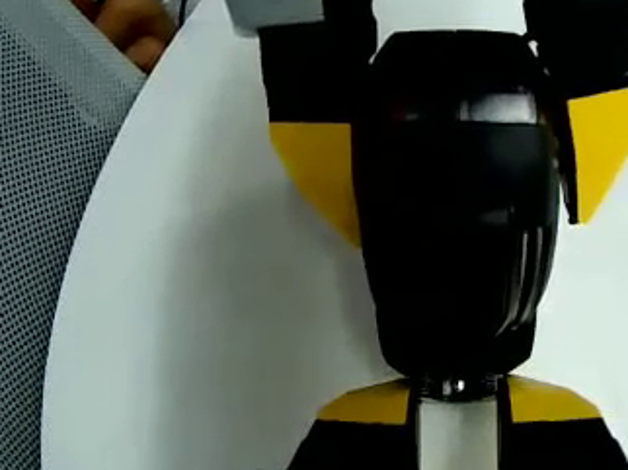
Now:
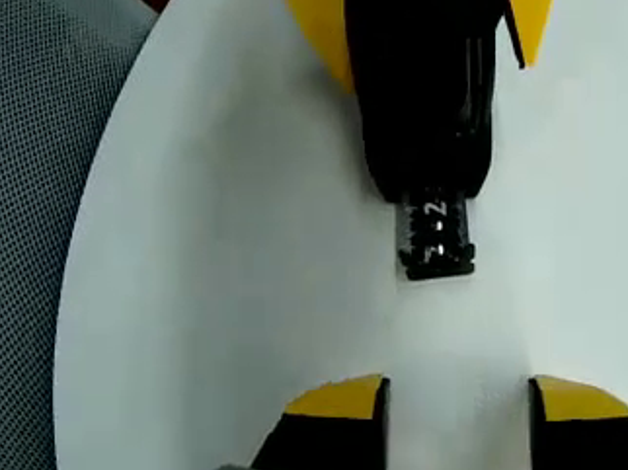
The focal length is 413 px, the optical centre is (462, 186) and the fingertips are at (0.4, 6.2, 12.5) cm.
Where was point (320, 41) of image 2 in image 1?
[319, 197]
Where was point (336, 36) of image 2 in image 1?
[340, 195]
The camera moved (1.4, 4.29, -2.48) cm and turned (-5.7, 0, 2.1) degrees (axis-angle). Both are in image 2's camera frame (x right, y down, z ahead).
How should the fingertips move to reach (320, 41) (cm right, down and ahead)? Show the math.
Match in image 1: (319, 197)
Lens distortion: too large to triangulate
Estimated depth ≈ 13.2 cm
Right of the camera ≈ -4.9 cm
Down from the camera ≈ -5.1 cm
Offset = (right, down, depth) - fingertips = (-4.9, -5.1, 13.2) - (0.4, 6.2, 12.5) = (-5.3, -11.3, 0.7) cm
Between the fingers? no
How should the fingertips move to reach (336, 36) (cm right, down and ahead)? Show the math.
Match in image 1: (340, 195)
Lens distortion: too large to triangulate
Estimated depth ≈ 13.1 cm
Right of the camera ≈ -4.3 cm
Down from the camera ≈ -5.2 cm
Offset = (right, down, depth) - fingertips = (-4.3, -5.2, 13.1) - (0.4, 6.2, 12.5) = (-4.7, -11.4, 0.6) cm
Between the fingers? no
